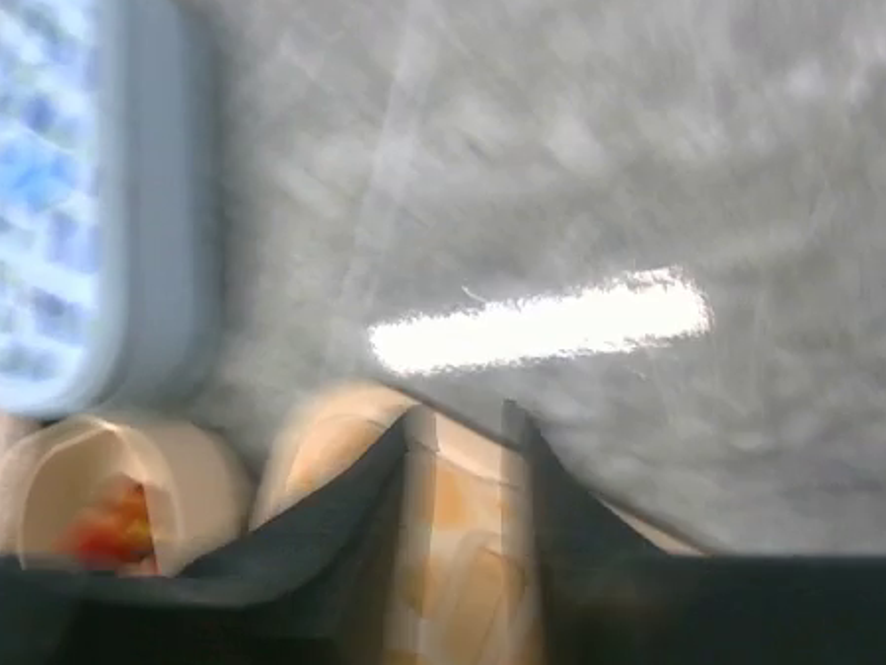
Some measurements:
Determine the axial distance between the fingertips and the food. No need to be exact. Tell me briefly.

Still 50 millimeters.

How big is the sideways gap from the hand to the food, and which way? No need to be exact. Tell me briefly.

Close to 145 millimeters left.

